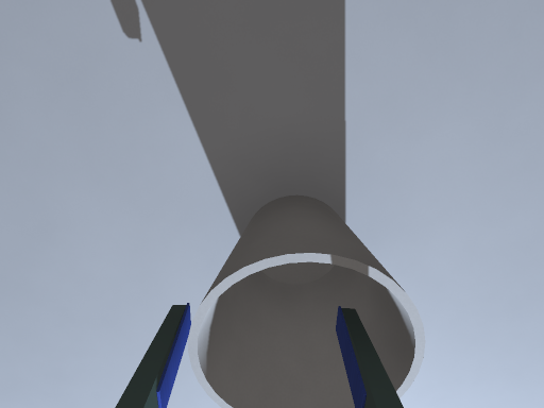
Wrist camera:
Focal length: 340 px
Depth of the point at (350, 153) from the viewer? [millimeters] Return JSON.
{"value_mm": 162}
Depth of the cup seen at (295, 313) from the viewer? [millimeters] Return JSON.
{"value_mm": 169}
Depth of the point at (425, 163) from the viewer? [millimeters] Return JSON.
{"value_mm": 163}
